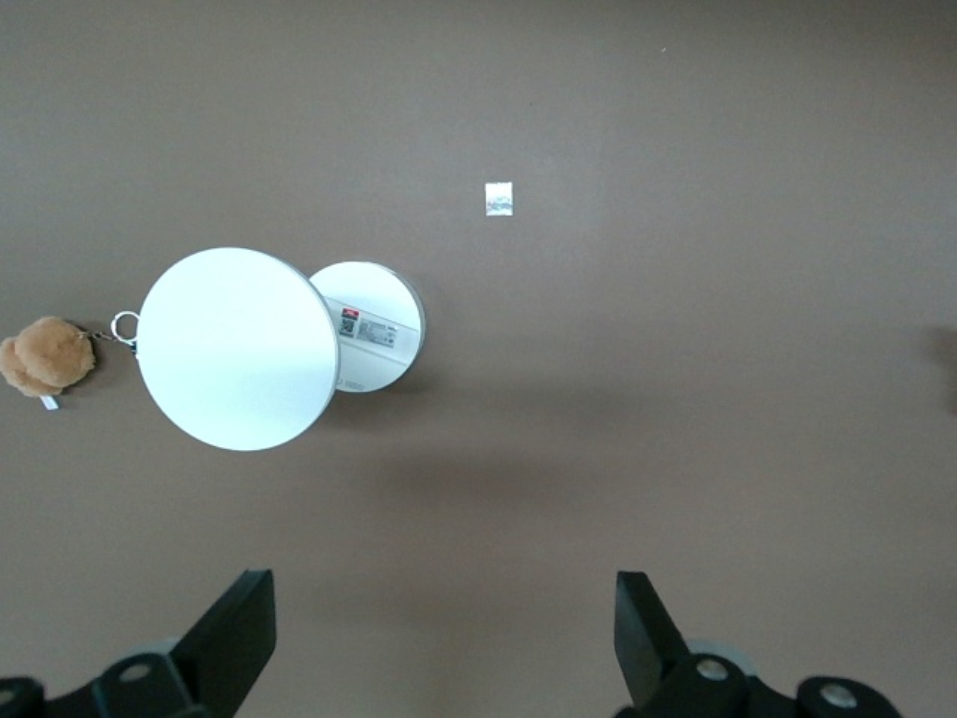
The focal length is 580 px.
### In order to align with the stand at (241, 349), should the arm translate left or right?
left

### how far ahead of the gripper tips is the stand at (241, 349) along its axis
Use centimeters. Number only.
16.8

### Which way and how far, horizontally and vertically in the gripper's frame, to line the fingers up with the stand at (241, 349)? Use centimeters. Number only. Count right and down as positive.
[-12.7, -5.7]

